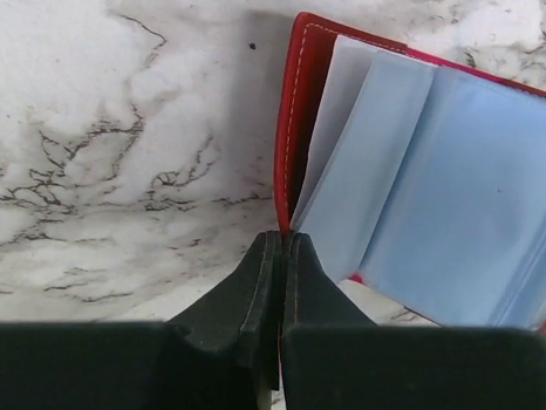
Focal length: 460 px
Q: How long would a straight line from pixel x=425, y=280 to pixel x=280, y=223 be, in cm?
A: I get 6.9 centimetres.
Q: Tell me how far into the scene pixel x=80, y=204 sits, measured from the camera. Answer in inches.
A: Roughly 6.3 inches.
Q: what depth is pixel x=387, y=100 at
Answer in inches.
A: About 5.6 inches from the camera.
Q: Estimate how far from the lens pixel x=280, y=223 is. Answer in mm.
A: About 151 millimetres.
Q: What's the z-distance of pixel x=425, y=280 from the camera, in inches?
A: I'd estimate 7.1 inches.
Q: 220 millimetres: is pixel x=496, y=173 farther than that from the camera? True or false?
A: False.
